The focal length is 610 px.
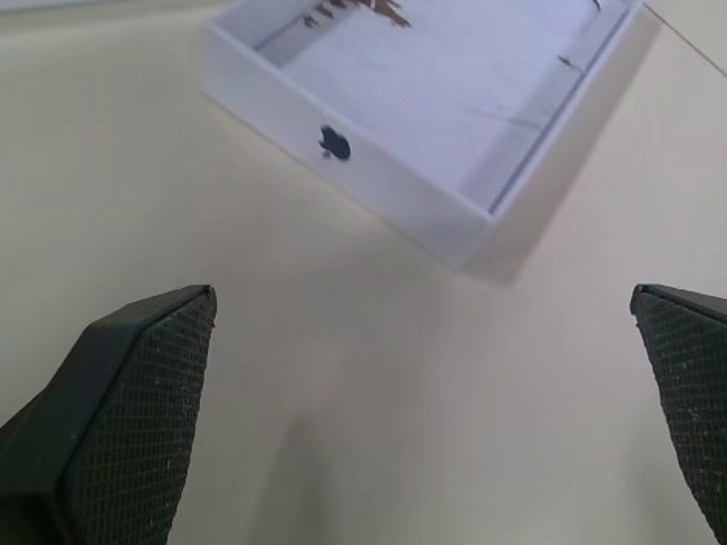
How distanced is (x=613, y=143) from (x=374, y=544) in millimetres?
166

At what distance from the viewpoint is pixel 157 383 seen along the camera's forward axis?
7.6cm

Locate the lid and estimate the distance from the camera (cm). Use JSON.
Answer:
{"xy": [441, 64], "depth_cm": 21.6}

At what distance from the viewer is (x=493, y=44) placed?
231 millimetres

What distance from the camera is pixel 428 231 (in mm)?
172

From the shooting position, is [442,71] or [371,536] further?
[442,71]

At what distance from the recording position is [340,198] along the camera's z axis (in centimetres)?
17.5

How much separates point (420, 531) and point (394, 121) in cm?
12.2

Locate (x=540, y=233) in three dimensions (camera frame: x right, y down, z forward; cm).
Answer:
(5.4, -1.2, 18.8)

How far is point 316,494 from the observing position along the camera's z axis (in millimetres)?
127

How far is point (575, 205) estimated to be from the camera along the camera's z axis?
7.83 inches

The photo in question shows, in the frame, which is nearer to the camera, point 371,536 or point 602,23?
point 371,536

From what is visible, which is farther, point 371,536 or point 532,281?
point 532,281

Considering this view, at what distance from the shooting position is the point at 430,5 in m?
0.23

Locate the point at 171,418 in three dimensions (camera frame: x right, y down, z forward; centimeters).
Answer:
(-2.5, 1.9, 8.1)

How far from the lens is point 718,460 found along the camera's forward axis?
3.06 inches

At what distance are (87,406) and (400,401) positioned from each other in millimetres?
92

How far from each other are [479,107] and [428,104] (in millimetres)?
19
